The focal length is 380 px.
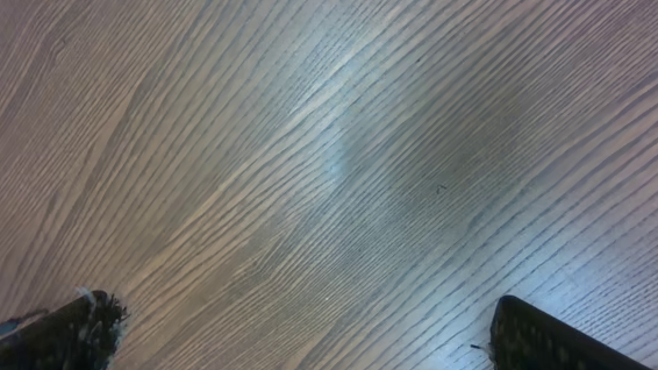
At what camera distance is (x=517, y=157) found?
29.8 centimetres

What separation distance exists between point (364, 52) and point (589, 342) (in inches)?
10.46

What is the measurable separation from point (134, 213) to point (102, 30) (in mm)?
175

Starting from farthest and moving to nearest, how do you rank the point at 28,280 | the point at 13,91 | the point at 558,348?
1. the point at 28,280
2. the point at 13,91
3. the point at 558,348

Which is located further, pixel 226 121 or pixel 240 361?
pixel 240 361

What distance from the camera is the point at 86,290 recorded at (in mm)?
394

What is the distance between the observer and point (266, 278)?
0.355 meters

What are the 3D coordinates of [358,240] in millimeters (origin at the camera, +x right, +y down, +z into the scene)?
(25, 48, 333)

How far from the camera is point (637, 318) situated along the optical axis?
12.12 inches

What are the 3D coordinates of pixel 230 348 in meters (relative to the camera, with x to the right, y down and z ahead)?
(-0.099, 0.164, 0.377)

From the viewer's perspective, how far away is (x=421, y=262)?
1.074ft

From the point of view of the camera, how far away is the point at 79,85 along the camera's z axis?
1.141ft

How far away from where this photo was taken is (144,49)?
0.330m

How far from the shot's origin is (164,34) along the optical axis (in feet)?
1.064

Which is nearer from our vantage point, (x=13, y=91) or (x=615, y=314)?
(x=615, y=314)

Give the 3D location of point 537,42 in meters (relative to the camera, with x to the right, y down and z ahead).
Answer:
(0.153, -0.105, 0.280)

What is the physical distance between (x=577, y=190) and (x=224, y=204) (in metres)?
0.291

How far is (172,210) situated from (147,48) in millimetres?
151

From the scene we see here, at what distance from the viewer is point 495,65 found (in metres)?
0.288

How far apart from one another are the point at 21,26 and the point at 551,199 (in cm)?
50.3

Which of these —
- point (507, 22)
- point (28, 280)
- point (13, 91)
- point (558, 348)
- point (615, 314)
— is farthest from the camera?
point (28, 280)

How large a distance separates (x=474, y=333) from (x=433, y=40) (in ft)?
0.809

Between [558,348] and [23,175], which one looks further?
[23,175]
